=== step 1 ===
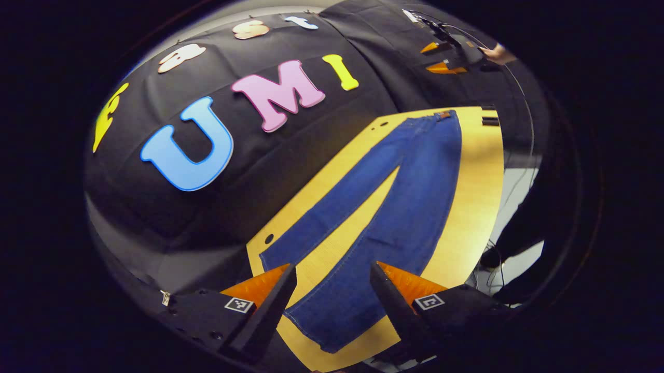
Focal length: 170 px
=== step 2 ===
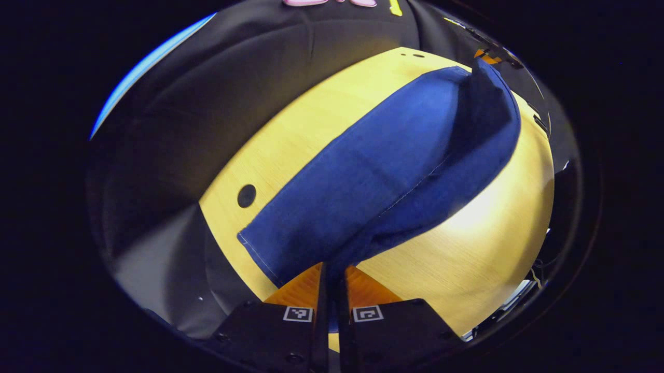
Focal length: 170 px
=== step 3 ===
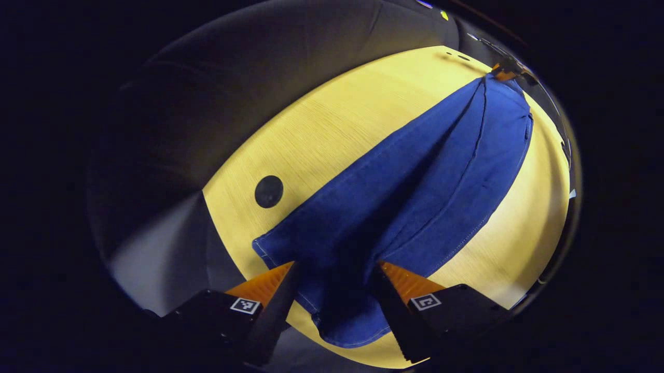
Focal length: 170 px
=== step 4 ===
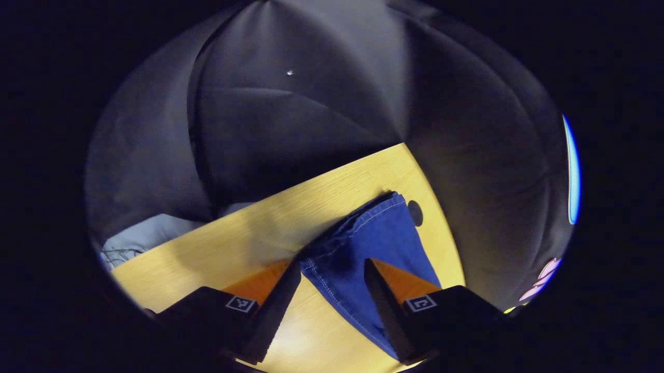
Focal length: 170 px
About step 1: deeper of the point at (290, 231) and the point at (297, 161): The point at (297, 161)
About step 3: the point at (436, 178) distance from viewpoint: 18.4 cm
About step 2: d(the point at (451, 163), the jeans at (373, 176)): 12.3 cm
